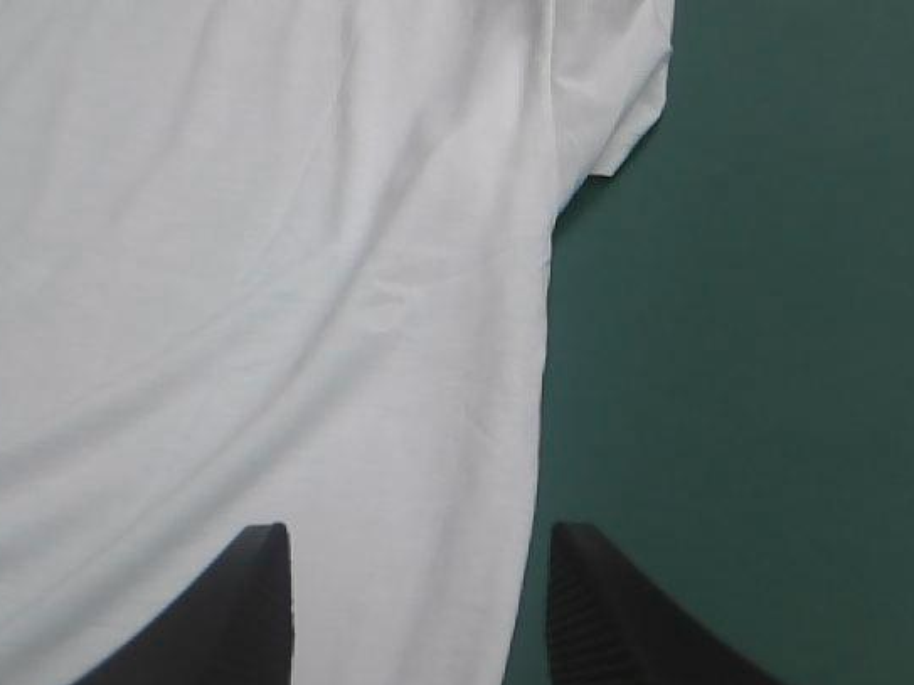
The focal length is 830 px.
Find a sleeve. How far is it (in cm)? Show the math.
Position in the image: (610, 42)
Endpoints: (552, 99), (665, 99)
Apparent size = 665 - 552 = 113 px
Real size ~ 5.3 cm
Depth = focal length * real size / apparent size = 830 * 5.3 / 113 = 38.9 cm
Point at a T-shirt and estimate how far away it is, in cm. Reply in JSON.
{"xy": [209, 253], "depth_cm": 37.3}
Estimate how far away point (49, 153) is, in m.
0.410
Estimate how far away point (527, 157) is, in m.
0.386
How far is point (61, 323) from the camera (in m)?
0.361
